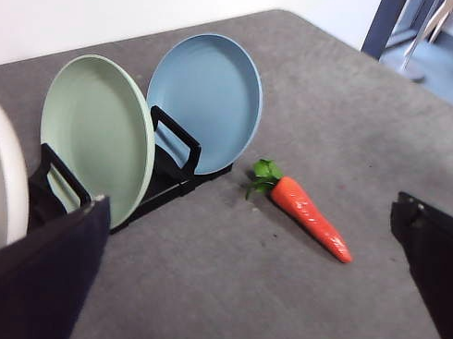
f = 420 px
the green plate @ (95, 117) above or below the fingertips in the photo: above
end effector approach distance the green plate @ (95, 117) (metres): 0.374
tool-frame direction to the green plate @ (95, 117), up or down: down
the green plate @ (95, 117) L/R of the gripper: left
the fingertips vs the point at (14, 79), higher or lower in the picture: lower
